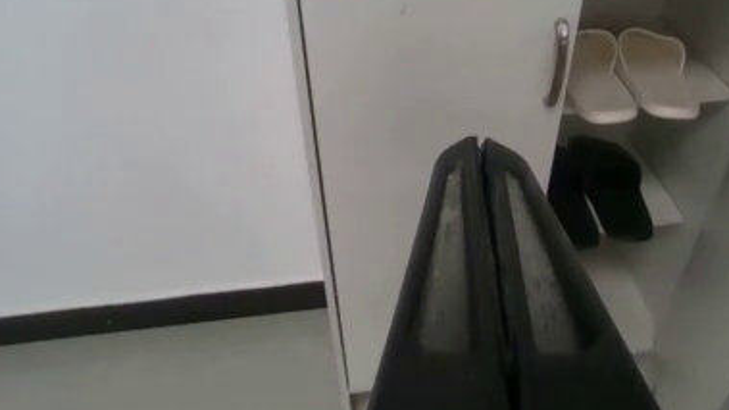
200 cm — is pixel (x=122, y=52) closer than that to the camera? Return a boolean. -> true
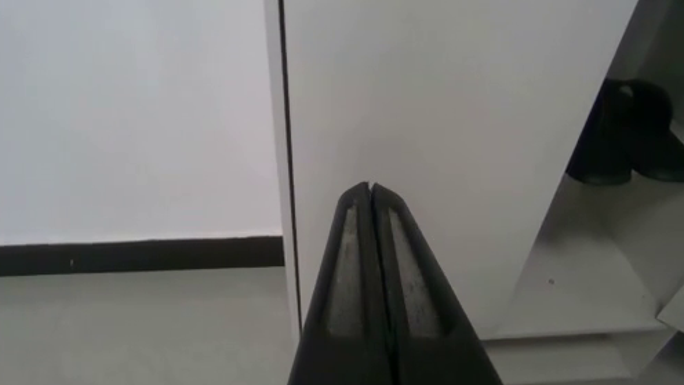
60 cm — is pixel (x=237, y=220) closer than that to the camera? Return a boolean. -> false
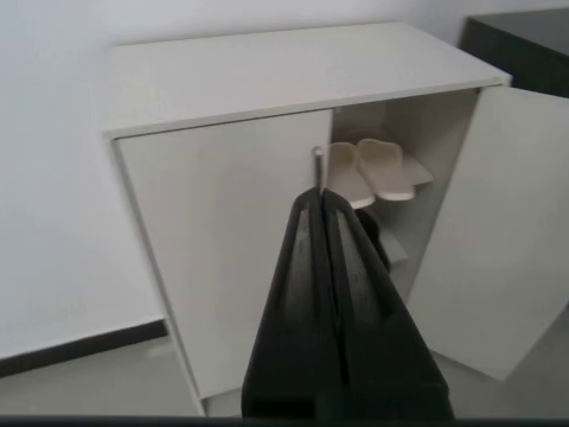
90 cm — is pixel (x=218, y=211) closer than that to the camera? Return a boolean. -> true
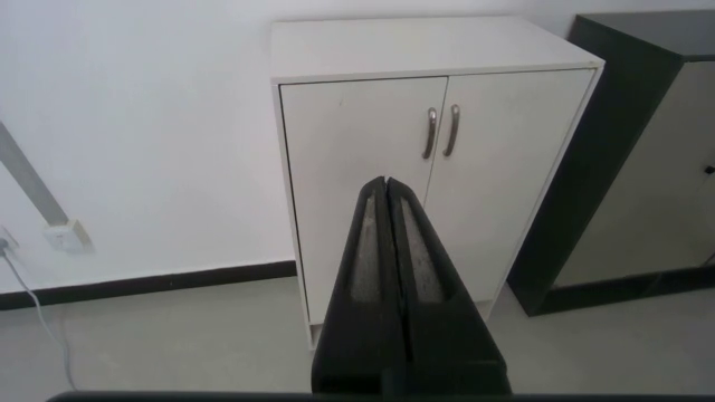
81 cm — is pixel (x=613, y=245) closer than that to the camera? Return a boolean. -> false
